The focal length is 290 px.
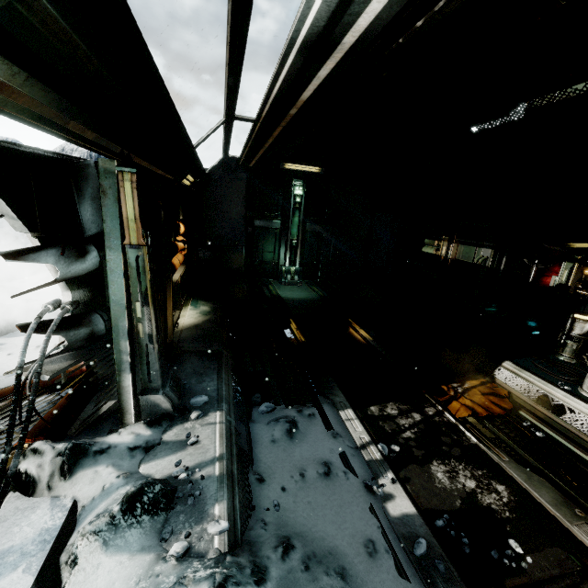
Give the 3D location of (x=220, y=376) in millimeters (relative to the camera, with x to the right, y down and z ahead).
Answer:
(-1073, 1208, 4320)

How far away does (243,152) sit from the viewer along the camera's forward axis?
6727 mm

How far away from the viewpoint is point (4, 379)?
13.4 ft

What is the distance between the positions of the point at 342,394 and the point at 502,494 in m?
2.26

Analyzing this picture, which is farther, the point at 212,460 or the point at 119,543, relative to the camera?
the point at 212,460

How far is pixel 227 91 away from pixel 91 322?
2756 millimetres

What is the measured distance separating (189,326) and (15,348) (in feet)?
9.62

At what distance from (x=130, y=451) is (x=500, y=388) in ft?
19.5

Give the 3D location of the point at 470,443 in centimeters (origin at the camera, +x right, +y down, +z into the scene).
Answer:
(246, 207, 409)

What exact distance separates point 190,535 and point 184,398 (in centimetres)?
173

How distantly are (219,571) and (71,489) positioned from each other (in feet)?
4.98

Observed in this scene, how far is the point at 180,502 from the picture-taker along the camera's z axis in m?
2.47

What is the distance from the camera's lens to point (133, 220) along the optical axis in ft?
8.13

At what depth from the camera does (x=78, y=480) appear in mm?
2514

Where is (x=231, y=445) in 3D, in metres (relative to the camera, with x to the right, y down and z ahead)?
(-0.68, 1.64, 3.19)

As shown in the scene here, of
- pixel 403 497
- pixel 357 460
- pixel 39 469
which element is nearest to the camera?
pixel 39 469

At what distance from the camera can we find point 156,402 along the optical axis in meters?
3.26

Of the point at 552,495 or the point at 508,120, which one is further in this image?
the point at 508,120

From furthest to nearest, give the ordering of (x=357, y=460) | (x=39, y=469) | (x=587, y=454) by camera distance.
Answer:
(x=587, y=454) → (x=357, y=460) → (x=39, y=469)

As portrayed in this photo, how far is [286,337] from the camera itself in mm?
6832

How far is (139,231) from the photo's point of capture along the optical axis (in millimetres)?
2521

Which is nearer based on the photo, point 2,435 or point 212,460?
point 212,460

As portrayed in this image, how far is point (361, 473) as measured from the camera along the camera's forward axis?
3.42 meters
